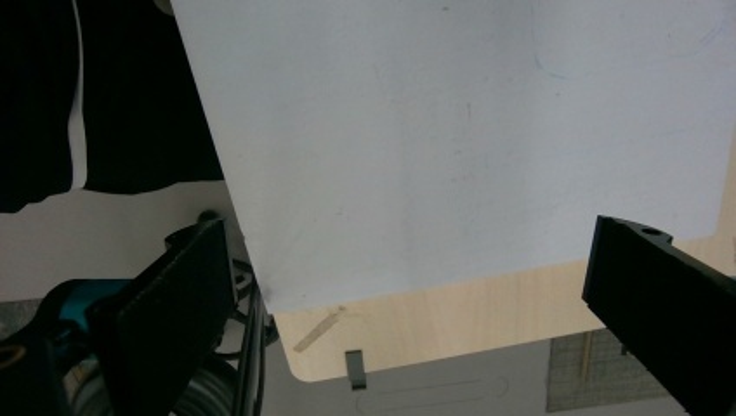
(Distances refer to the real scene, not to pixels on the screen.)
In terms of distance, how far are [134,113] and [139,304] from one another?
448 mm

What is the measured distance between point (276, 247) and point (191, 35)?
20.4 cm

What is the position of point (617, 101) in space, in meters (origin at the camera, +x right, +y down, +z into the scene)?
(0.239, -0.102, 0.358)

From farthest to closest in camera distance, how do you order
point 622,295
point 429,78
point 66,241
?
point 66,241
point 429,78
point 622,295

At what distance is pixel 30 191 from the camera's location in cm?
39.6

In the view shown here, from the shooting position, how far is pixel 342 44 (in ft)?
1.06

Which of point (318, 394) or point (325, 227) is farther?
point (318, 394)

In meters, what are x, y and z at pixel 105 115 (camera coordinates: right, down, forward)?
(-0.291, -0.103, 0.416)

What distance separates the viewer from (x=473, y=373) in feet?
3.92

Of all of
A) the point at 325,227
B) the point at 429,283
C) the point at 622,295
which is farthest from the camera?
the point at 429,283

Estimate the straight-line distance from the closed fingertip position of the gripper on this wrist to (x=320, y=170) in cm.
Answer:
25.6

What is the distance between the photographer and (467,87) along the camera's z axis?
34.4 cm

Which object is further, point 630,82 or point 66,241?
point 66,241

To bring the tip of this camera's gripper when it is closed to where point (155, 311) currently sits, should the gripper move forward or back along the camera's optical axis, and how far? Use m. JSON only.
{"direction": "back", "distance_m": 0.046}

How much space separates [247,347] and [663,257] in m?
0.40

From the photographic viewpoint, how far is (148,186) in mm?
487

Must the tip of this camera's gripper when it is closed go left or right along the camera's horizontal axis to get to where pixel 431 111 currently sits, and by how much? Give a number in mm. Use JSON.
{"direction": "right", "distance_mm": 50}

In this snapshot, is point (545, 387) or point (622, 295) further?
point (545, 387)

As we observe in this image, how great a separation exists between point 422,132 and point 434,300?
0.19m

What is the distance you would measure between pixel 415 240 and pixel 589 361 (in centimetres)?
115.4

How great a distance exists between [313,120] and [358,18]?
95mm

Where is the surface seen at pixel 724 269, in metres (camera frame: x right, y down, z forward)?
(0.416, 0.072, 0.437)

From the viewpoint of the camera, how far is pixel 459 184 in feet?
1.23

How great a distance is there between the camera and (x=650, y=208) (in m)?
0.40

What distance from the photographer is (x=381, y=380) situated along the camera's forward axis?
118.2 cm

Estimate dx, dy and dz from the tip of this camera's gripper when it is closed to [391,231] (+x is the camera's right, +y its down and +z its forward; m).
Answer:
(0.016, 0.018, 0.273)

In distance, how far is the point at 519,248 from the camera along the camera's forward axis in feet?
1.32
